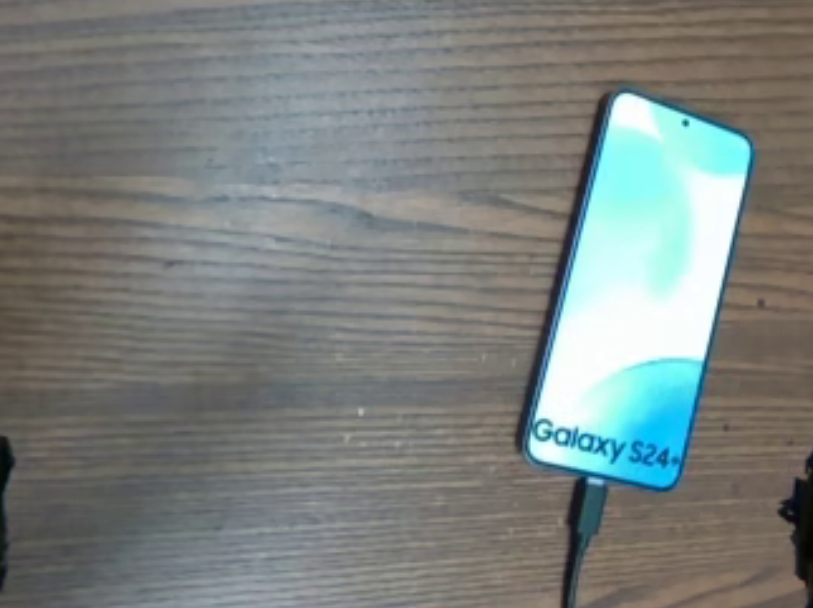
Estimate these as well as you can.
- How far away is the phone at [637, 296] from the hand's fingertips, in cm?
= 26.0
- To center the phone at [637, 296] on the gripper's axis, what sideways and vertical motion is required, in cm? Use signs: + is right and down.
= 9.1, 11.0
